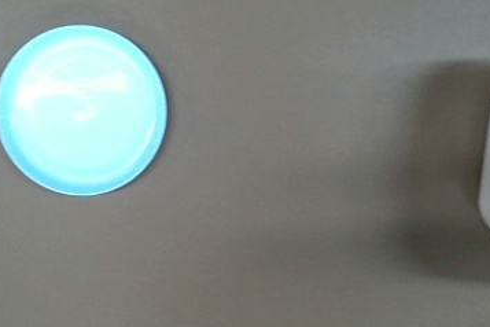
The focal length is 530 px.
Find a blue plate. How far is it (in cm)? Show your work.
Location: (81, 113)
Opposite edges: (80, 25), (80, 194)
Apparent size = 194 − 25 = 169 px
Actual size ≈ 18.5 cm
Depth = focal length × actual size ÷ apparent size = 530 × 18.5 ÷ 169 = 58.0 cm
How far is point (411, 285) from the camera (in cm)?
62.8
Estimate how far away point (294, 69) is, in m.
0.602
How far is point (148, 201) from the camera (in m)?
0.612
